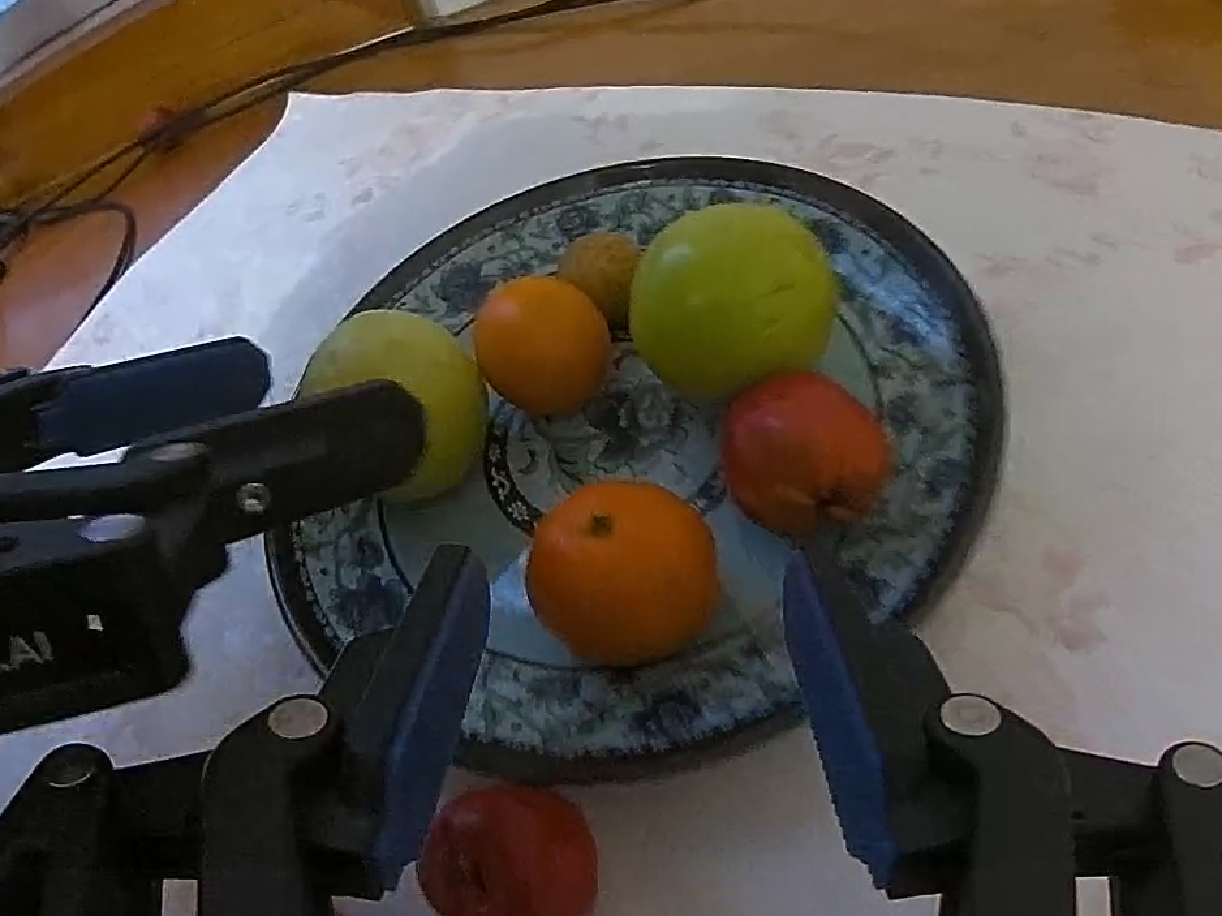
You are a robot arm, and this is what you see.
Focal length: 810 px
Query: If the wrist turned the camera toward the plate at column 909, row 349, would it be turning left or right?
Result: right
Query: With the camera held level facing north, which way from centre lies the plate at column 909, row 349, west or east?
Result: east
